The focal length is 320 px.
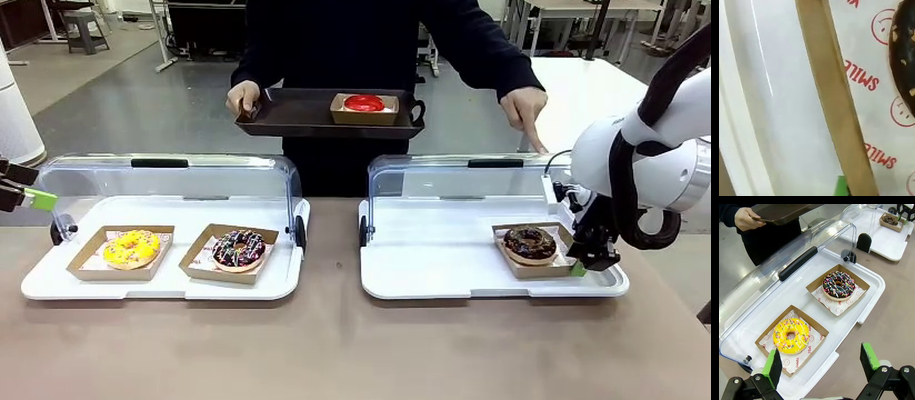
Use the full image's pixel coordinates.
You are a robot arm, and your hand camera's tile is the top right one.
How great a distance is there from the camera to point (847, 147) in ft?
0.471

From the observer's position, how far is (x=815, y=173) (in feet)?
0.564

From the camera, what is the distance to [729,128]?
150 mm

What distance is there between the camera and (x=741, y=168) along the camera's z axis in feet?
0.503

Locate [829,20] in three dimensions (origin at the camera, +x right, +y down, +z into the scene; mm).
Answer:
(5, -38, 154)

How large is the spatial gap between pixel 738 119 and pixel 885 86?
7.4 centimetres

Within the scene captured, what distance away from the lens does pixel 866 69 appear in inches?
6.17

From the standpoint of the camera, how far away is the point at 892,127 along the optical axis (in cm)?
16.2

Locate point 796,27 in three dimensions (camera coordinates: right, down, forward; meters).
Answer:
(-0.011, -0.035, 0.158)

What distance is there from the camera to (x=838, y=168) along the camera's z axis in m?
0.171

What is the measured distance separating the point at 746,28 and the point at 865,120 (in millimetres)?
76

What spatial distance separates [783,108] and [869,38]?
0.056 m

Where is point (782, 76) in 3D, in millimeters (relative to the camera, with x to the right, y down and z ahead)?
(-18, -11, 162)

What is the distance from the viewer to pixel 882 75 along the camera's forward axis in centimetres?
15.7

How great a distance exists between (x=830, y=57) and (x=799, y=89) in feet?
0.082

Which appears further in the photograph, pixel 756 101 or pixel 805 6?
pixel 756 101

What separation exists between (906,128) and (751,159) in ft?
0.267

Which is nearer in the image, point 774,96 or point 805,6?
point 805,6

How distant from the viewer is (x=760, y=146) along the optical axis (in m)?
0.157
